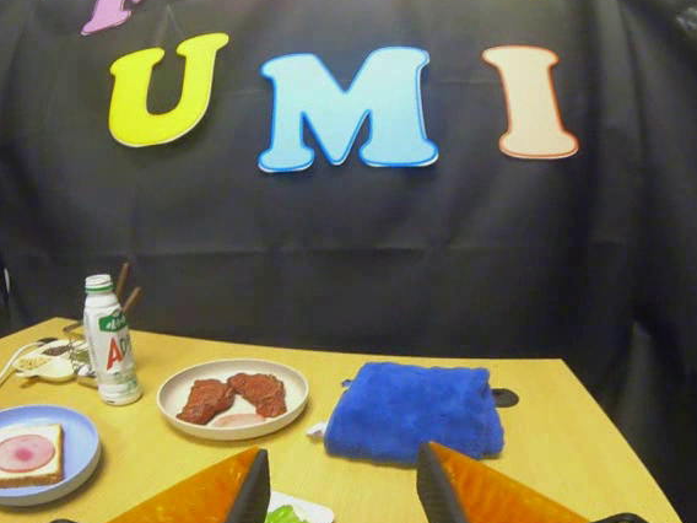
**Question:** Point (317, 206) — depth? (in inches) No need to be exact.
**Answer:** About 23 in.

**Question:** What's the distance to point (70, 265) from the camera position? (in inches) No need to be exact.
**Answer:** Maybe 27 in.

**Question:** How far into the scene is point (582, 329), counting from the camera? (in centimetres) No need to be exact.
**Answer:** Its depth is about 55 cm.

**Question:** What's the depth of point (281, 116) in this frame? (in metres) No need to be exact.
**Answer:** That's 0.58 m.

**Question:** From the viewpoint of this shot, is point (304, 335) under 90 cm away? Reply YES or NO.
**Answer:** YES

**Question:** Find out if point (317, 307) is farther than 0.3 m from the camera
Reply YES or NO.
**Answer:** YES

